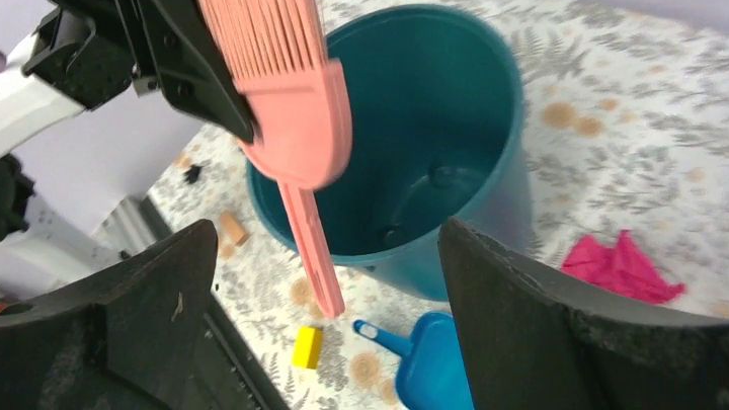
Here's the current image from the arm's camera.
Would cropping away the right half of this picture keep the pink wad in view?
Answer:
no
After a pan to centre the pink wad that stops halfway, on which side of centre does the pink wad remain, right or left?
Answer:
right
